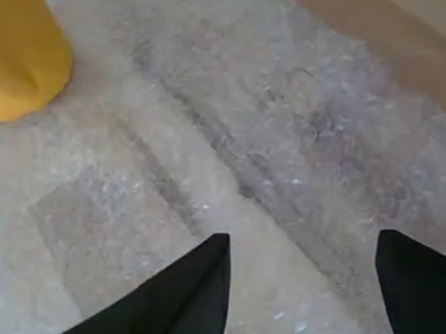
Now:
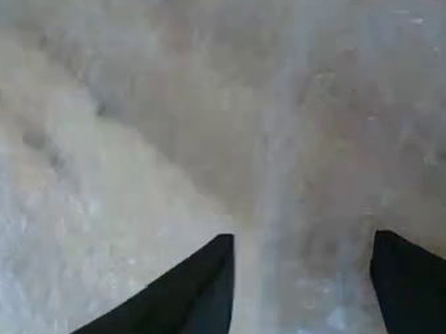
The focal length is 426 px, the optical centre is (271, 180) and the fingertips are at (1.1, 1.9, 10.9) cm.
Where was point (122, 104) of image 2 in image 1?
[263, 191]
